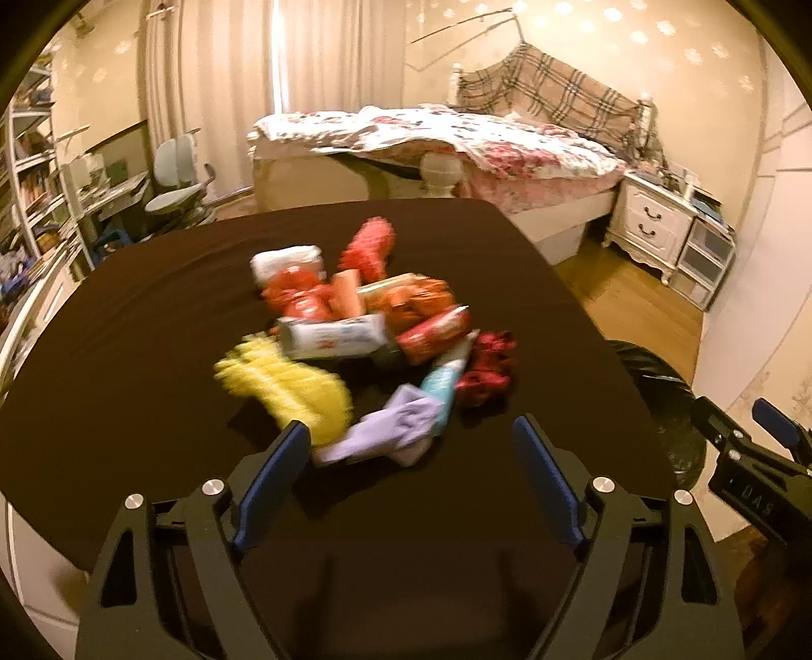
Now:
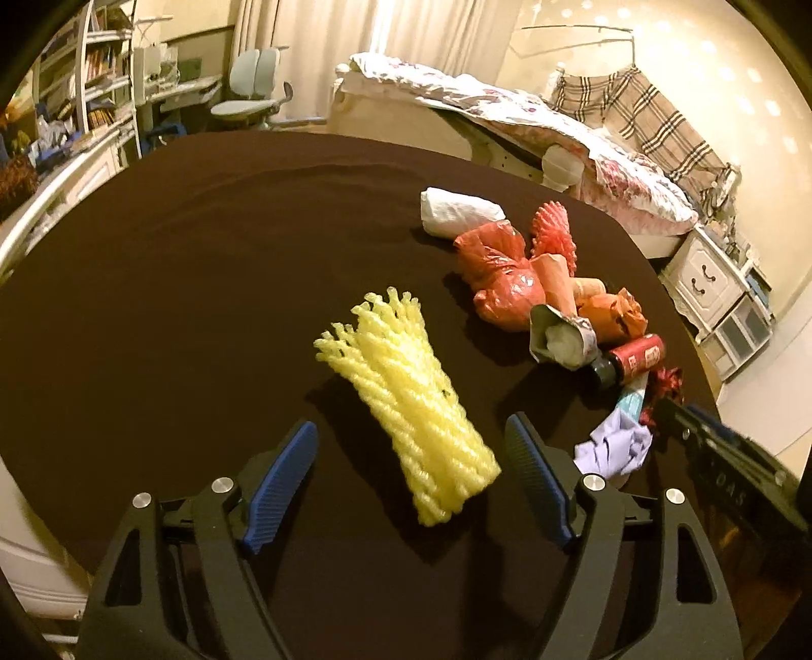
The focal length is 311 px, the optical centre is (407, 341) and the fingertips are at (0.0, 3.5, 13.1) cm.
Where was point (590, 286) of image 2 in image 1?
[397, 282]
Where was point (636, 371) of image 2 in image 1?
[429, 346]
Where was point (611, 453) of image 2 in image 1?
[363, 431]
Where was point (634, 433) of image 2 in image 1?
[406, 407]
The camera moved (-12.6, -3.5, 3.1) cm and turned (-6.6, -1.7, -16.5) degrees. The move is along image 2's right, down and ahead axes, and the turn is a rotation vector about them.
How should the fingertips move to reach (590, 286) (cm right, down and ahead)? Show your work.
Same point in image 1: (397, 282)
Lens distortion: too large to triangulate
Estimated depth ≈ 19.9 cm
Right of the camera ≈ 13.6 cm
Down from the camera ≈ -4.1 cm
Offset = (right, down, depth) - fingertips = (13.6, -4.1, 19.9) - (0.0, 3.5, 13.1) = (13.6, -7.6, 6.8) cm
Between the fingers? no
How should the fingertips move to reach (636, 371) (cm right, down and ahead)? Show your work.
Same point in image 1: (429, 346)
Lens distortion: too large to triangulate
Estimated depth ≈ 15.5 cm
Right of the camera ≈ 14.4 cm
Down from the camera ≈ 1.9 cm
Offset = (right, down, depth) - fingertips = (14.4, 1.9, 15.5) - (0.0, 3.5, 13.1) = (14.4, -1.6, 2.4) cm
Between the fingers? no
